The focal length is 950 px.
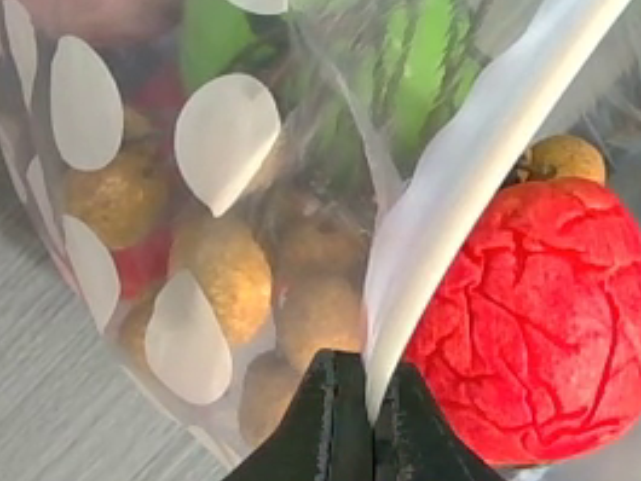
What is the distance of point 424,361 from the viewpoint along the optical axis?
20.0 centimetres

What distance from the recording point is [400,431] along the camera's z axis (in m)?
0.105

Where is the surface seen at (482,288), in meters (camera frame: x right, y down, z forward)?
(0.034, 0.010, 0.198)

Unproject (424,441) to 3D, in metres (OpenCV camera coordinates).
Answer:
(0.011, 0.022, 0.102)

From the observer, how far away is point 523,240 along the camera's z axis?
0.656ft

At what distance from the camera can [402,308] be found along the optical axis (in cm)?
11.5

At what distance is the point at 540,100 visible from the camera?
10.9 centimetres

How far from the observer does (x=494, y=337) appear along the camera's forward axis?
0.197 meters

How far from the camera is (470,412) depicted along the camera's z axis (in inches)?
7.82

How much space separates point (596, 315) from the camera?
0.648 ft

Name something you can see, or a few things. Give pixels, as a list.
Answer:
- zipper (569, 20)
